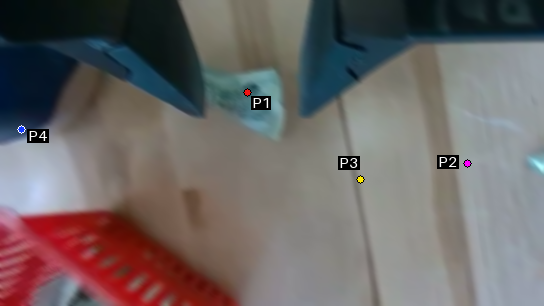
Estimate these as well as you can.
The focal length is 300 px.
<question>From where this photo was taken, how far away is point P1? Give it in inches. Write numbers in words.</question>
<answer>Five inches</answer>
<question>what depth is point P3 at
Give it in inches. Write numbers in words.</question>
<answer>Five inches</answer>
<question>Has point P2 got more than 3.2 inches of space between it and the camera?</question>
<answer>Yes</answer>
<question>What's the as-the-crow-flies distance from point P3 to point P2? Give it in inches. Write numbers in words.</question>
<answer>Two inches</answer>
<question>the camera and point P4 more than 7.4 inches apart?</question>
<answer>No</answer>
